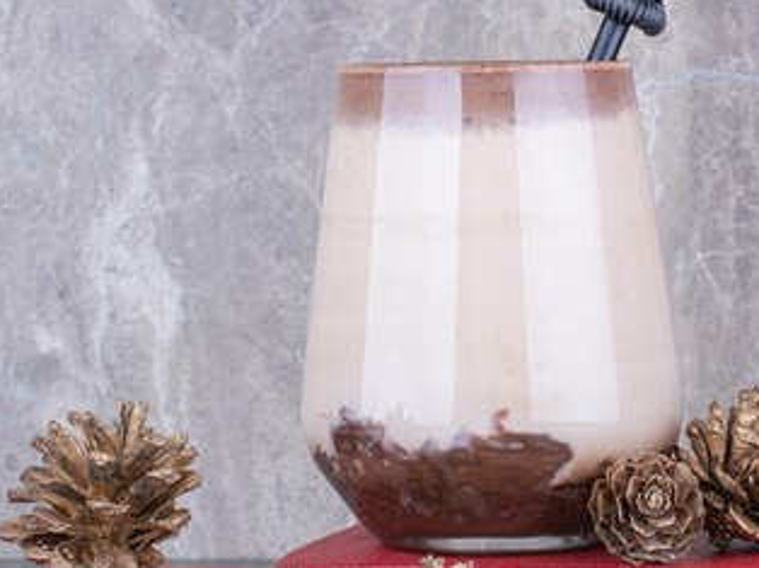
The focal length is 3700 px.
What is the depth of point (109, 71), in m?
1.023
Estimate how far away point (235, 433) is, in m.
1.021
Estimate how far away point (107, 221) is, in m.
1.026
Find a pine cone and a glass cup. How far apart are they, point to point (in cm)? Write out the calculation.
Pine cone: at (102, 499), depth ≈ 78.6 cm
Glass cup: at (487, 300), depth ≈ 82.0 cm
Gap in the image plane ≈ 9.2 cm
Depth gap = 82.0 − 78.6 = 3.4 cm
Total distance = √(gap in the image plane² + depth gap²) = √(9.2² + 3.4²) = 9.8 cm
